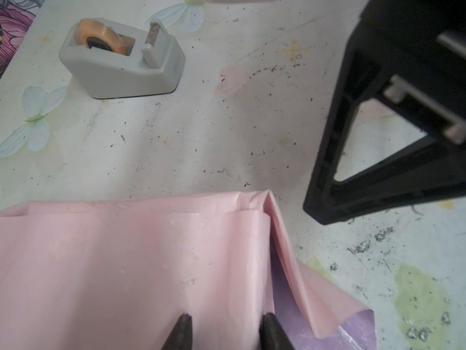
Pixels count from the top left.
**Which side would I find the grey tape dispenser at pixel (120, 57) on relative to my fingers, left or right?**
Left.

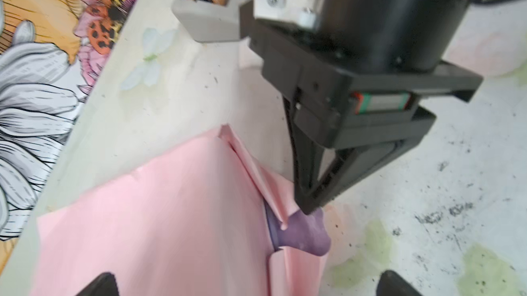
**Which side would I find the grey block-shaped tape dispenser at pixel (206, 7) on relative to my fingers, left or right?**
Left.

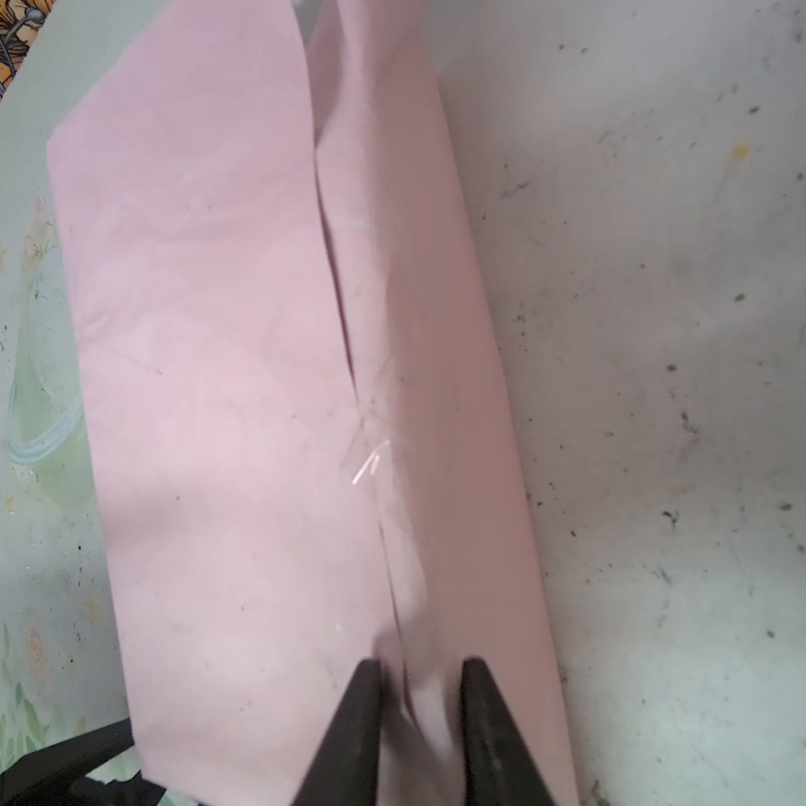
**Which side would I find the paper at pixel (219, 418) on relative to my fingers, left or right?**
Left.

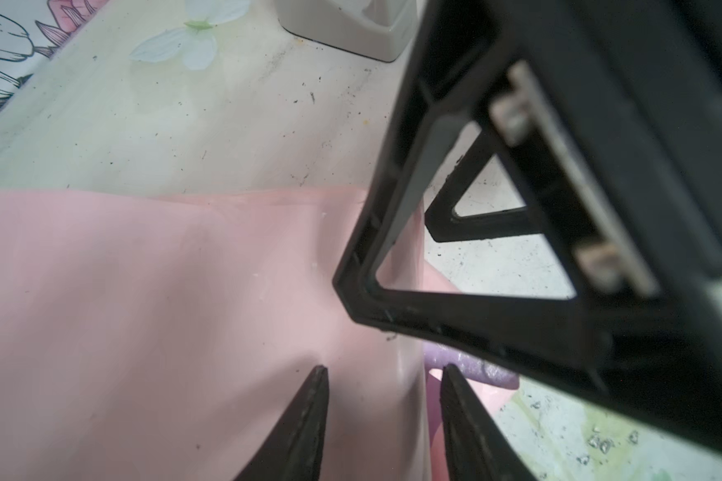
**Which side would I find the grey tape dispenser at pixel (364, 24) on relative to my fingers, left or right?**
Left.

